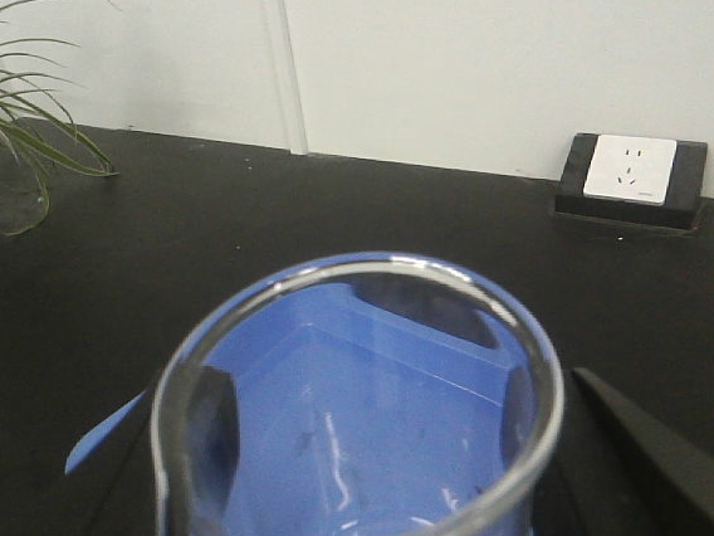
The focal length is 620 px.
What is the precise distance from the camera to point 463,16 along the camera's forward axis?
2.532ft

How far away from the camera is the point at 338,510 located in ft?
0.401

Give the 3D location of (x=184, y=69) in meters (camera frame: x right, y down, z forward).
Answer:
(-0.295, -0.339, 1.067)

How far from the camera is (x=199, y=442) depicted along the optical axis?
9.6 centimetres

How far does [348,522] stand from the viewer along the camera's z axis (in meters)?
0.122

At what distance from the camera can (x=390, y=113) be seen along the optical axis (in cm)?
89.7

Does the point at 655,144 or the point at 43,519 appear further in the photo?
the point at 655,144

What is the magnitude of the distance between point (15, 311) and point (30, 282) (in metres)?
0.063

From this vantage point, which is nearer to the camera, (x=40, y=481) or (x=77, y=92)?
(x=40, y=481)

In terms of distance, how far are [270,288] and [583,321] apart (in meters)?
0.502

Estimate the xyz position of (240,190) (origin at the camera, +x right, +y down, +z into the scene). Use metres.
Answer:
(-0.168, -0.112, 0.902)

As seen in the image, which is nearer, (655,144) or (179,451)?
(179,451)

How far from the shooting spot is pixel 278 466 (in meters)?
0.113

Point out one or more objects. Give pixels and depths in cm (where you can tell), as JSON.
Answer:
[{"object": "clear cylindrical glass beaker", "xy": [350, 408]}, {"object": "white wall socket", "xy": [631, 170], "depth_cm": 70.6}]

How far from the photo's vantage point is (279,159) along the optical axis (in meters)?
0.993

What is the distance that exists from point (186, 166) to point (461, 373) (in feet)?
3.146

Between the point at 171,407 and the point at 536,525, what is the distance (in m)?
0.058

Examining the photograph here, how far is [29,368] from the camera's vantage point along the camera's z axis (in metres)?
0.597
